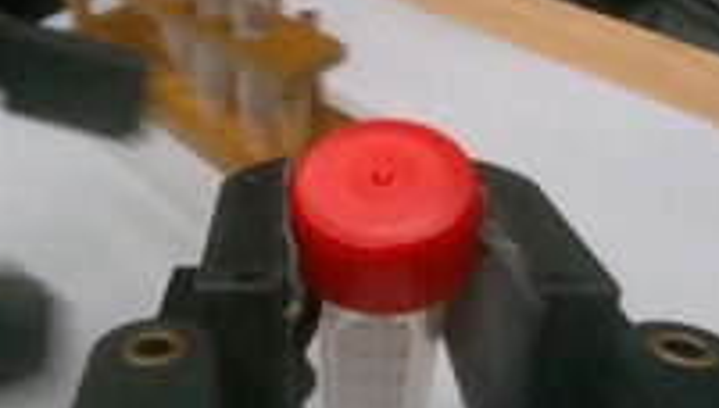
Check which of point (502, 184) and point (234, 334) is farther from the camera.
point (502, 184)
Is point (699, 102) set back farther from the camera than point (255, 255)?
yep
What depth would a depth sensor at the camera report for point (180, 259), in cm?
35.5 centimetres
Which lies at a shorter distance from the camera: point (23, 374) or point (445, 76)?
point (23, 374)
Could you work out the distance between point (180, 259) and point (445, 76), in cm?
19.5 centimetres
